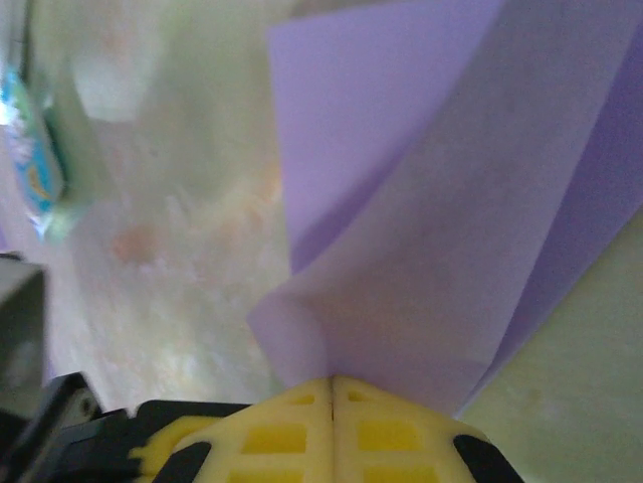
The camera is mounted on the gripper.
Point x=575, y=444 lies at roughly 3 inches from the camera.
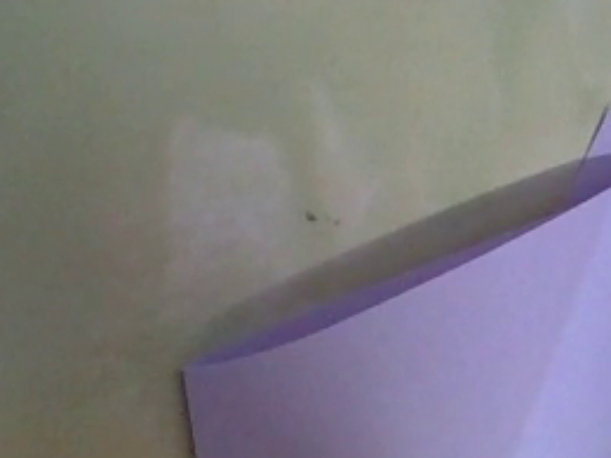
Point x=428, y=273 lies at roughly 4 inches from the camera.
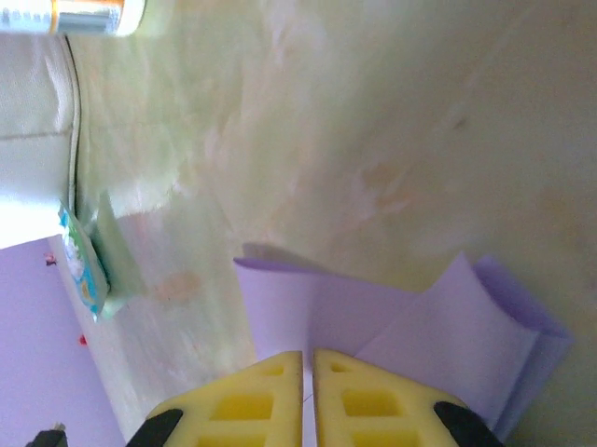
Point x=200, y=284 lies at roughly 6 inches from the camera.
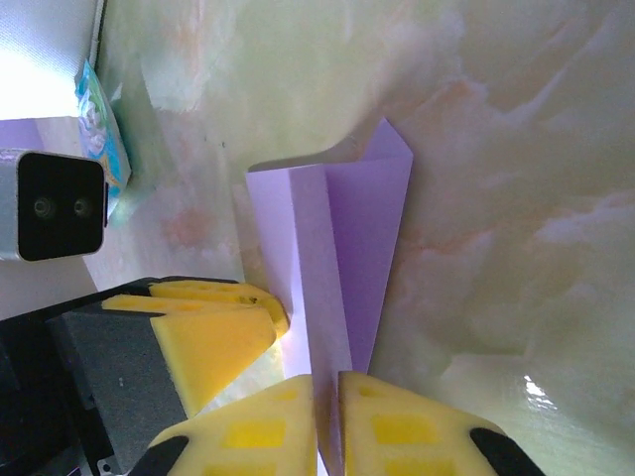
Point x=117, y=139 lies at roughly 10 inches from the camera.
